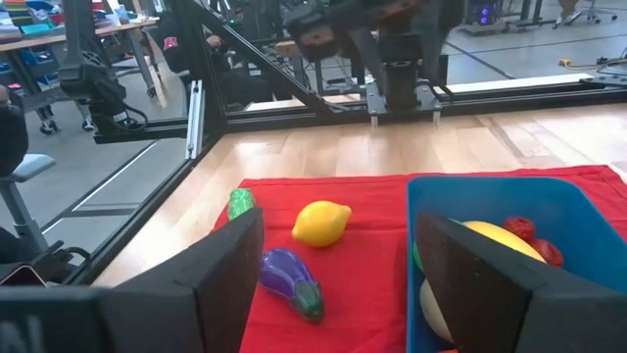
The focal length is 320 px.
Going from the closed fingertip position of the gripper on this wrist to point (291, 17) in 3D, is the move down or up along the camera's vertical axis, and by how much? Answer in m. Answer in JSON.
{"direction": "up", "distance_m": 0.162}

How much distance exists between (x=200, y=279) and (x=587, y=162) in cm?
48.1

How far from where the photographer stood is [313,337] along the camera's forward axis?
0.23m

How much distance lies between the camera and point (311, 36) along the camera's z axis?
0.949 feet

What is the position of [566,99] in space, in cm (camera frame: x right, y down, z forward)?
(42.8, -12.6, 52.7)

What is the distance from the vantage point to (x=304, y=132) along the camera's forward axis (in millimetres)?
576

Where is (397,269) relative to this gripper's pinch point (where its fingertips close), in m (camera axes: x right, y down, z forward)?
(0.064, 0.064, 0.167)

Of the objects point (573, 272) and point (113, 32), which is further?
point (113, 32)

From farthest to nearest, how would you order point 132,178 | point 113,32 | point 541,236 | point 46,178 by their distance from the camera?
1. point 113,32
2. point 46,178
3. point 132,178
4. point 541,236

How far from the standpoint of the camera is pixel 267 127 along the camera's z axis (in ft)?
2.00

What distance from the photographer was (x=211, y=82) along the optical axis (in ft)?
1.89

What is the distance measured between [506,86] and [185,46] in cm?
60.0

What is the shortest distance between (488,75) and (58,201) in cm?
392.2

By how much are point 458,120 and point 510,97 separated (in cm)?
10.7

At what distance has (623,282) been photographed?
0.18 metres

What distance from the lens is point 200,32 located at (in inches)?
21.02

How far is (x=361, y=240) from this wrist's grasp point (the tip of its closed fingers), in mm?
214

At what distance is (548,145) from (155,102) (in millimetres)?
3839

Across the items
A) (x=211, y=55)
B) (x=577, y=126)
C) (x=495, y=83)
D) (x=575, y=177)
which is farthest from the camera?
(x=495, y=83)

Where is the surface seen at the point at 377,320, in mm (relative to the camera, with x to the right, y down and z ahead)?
(49, 109, 237)

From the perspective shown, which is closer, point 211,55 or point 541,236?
point 541,236

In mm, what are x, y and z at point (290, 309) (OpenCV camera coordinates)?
(-18, 108, 254)

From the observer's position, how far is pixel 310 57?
0.31 meters

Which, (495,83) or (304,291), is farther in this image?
(495,83)

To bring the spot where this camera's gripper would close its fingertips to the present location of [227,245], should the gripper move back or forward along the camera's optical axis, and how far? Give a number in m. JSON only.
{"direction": "back", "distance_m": 0.033}

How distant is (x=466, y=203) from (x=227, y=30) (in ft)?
1.53

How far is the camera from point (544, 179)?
9.92 inches
